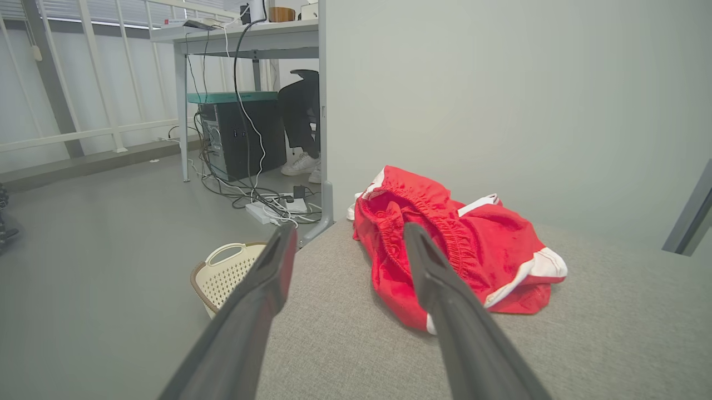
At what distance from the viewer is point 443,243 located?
0.29 m

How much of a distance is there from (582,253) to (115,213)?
1.74 metres

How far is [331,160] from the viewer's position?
962 mm

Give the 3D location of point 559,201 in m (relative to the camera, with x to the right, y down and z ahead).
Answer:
(0.512, -0.030, 0.676)

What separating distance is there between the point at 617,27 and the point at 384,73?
0.52 metres

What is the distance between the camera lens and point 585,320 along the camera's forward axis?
25.7cm

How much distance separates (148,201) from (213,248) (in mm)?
655

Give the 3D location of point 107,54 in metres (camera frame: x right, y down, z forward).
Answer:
(-1.496, -0.959, 1.553)

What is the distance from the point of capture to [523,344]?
0.24m

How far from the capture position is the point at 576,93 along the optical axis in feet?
1.93

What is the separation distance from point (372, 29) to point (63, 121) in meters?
1.88

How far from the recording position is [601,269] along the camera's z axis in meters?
0.33

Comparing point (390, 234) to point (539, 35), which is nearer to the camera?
point (390, 234)

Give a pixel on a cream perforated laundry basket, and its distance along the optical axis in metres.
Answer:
[225,272], 0.748 metres

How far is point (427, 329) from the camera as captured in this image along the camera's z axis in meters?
0.24

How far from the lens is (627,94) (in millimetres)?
548

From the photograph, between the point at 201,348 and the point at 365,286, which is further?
the point at 365,286

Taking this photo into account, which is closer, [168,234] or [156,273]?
[156,273]
